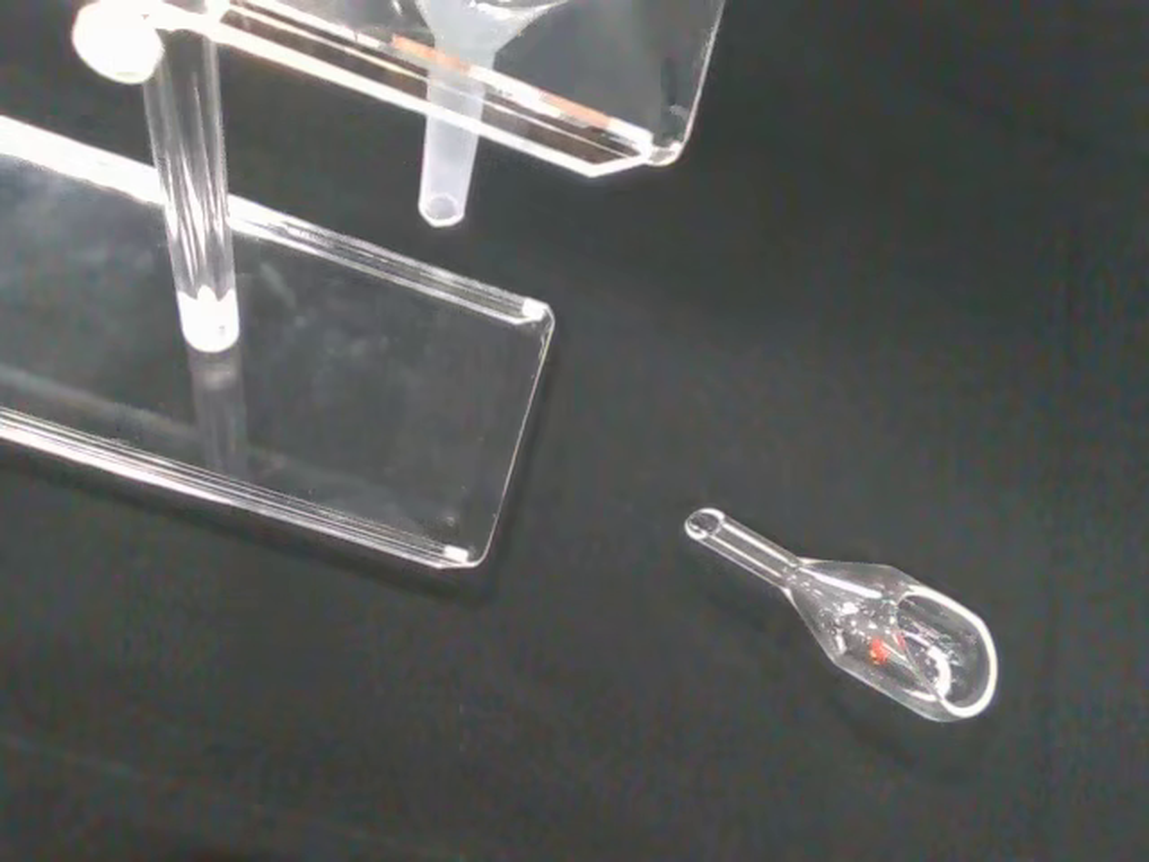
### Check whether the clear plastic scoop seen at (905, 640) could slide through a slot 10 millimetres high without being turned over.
no

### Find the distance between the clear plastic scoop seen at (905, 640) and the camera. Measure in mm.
around 349 millimetres

